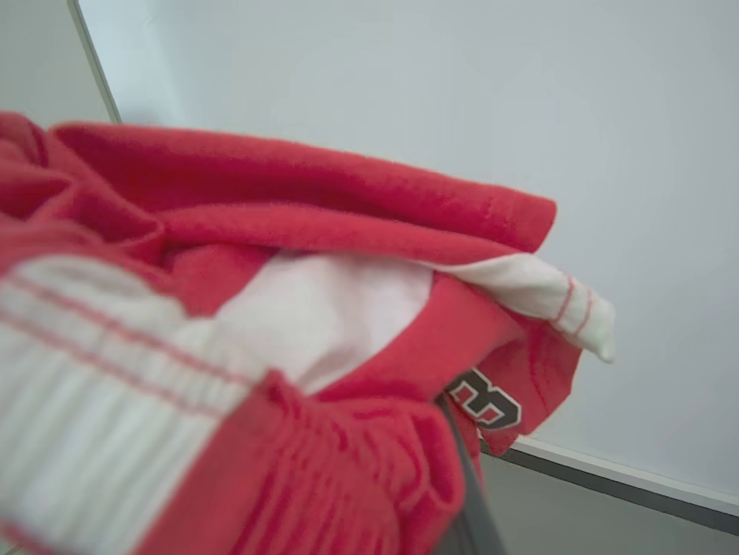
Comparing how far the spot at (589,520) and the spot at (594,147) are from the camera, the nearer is the spot at (594,147).
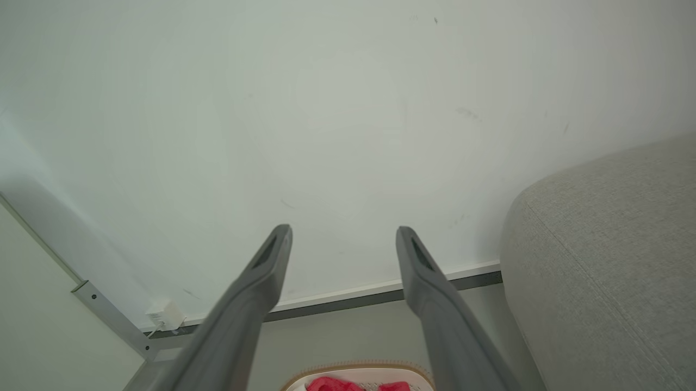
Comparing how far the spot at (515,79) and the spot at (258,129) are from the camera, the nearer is the spot at (515,79).
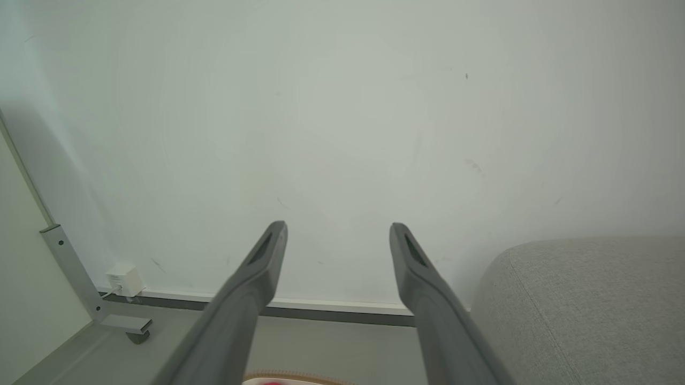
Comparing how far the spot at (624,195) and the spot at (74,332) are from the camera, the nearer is the spot at (624,195).
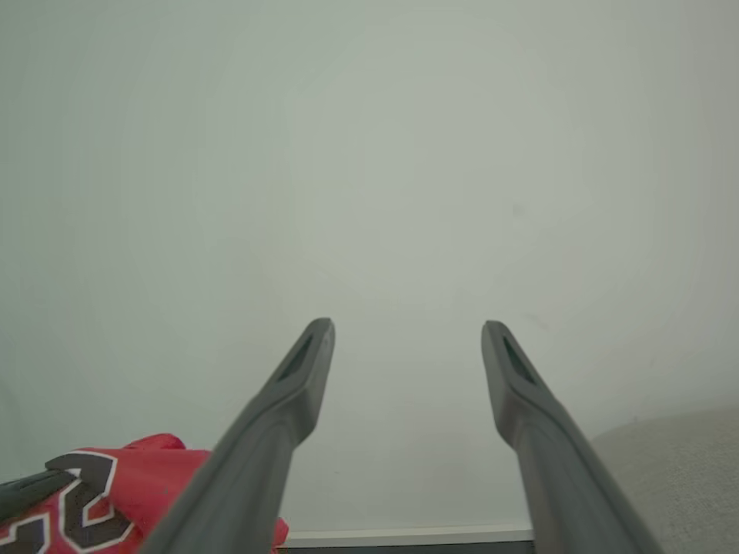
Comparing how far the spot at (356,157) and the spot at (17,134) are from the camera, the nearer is the spot at (356,157).
